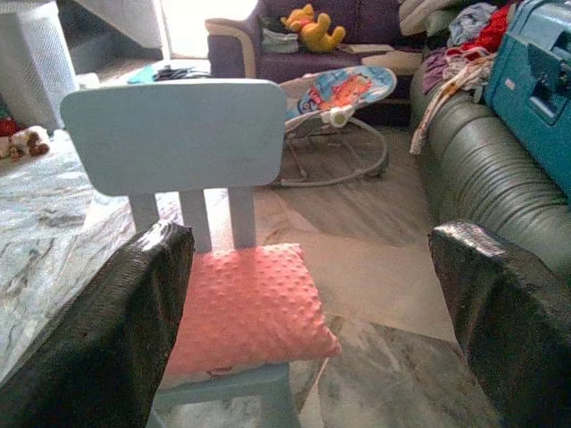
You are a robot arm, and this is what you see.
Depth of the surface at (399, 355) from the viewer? 87.4 cm
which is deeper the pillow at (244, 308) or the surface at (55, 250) The surface at (55, 250)
